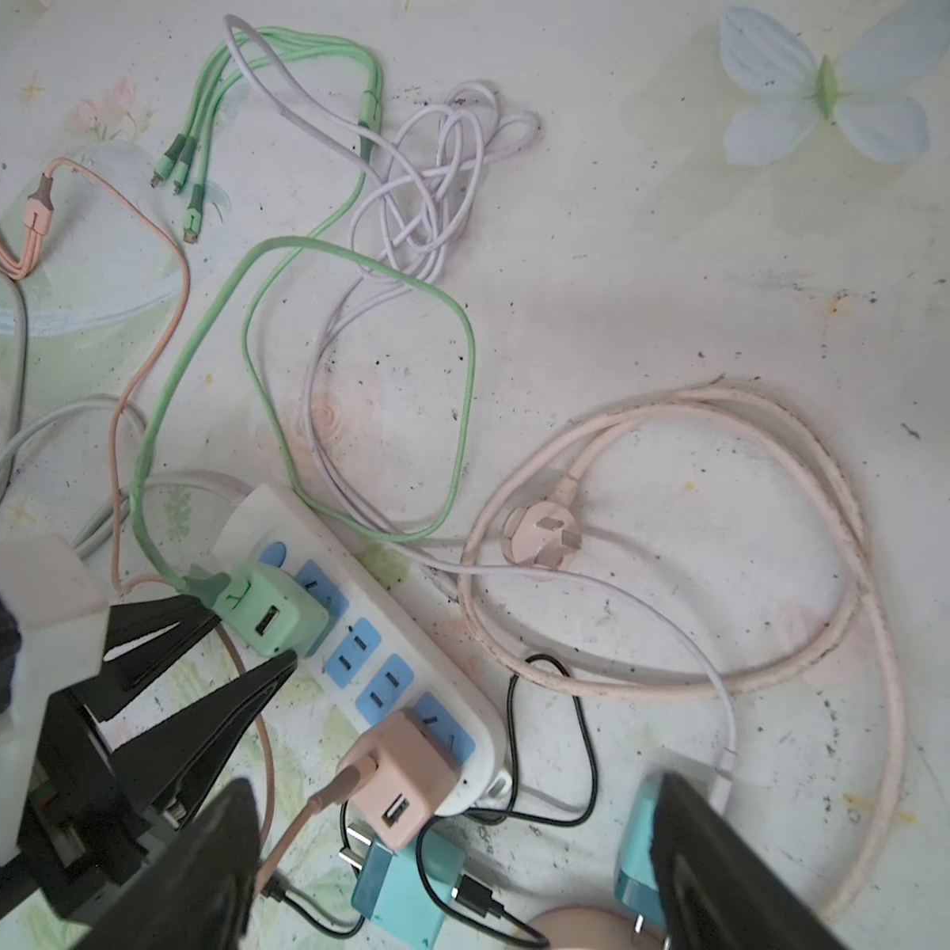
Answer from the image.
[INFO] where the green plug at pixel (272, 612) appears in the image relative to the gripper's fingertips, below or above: above
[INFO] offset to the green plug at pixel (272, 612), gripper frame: 0.08 m to the left, 0.06 m down and 0.13 m forward
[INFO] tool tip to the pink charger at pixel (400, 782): 0.13 m
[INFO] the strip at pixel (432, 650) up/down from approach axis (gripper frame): 0.10 m down
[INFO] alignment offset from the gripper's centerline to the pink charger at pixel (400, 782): 0.02 m to the left and 0.10 m down
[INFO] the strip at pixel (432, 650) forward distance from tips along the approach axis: 0.15 m
